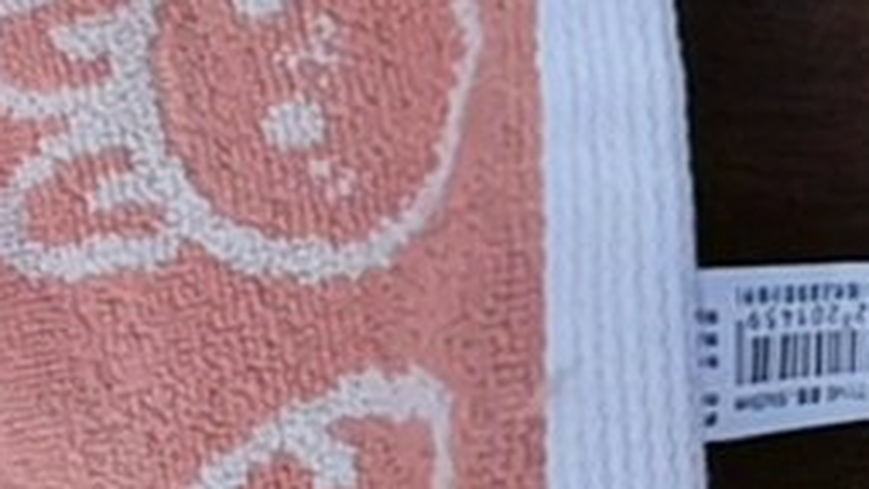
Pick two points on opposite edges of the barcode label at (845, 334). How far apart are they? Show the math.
Real span ≈ 1.6 cm
Opposite edges: (839, 265), (853, 418)
Span in pixels = √((853 − 839)² + (418 − 265)²) = 154 px
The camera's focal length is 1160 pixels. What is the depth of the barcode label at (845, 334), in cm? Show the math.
Depth = focal length × real span / span in pixels = 1160 × 1.6 / 154 = 12.1 cm
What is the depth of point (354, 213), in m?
0.119
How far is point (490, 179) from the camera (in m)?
0.114
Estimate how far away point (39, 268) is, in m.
0.125
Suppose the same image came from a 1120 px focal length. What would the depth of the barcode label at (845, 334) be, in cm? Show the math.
Depth = focal length × real span / span in pixels = 1120 × 1.6 / 154 = 11.6 cm
